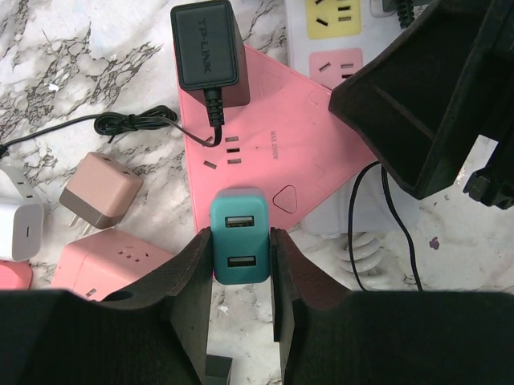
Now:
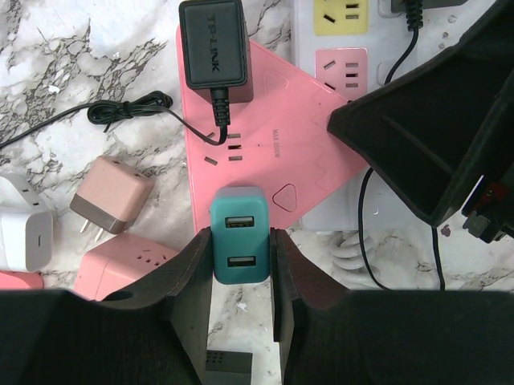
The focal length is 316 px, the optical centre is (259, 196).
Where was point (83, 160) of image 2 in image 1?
[76, 156]
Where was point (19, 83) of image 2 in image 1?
[22, 81]
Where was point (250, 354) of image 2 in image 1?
[230, 359]
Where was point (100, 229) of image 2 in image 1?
[88, 224]
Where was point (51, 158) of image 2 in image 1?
[47, 153]
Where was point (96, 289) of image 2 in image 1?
[75, 280]
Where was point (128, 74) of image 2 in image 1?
[124, 75]
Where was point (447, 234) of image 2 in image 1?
[436, 247]
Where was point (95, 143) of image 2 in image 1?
[88, 140]
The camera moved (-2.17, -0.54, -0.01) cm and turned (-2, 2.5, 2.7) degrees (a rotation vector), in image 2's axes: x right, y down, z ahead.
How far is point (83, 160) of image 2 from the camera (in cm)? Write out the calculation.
Same point in image 1: (76, 156)
Lens distortion: small
With the camera's turn undone = (76, 156) rotated by (2, -2.5, -2.7) degrees = (54, 153)
Shift in x = 54 − 83 = -29 px
Pixels from centre = 54 − 259 = -205 px
Depth = (focal length × move right − pixels from centre × move ahead) ÷ shift = (316 × (-2.17) − (-205) × (-0.01)) ÷ (-29) = (-685.72 − 2.05) ÷ (-29) = -687.77 ÷ (-29) = 23.7 cm
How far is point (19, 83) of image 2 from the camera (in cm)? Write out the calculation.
Same point in image 1: (22, 81)
Lens distortion: small
With the camera's turn undone = (22, 81) rotated by (2, -2.5, -2.7) degrees = (-9, 76)
Shift in x = -9 − 19 = -28 px
Pixels from centre = -9 − 259 = -268 px
Depth = (focal length × move right − pixels from centre × move ahead) ÷ shift = (316 × (-2.17) − (-268) × (-0.01)) ÷ (-28) = (-685.72 − 2.68) ÷ (-28) = -688.4 ÷ (-28) = 24.6 cm
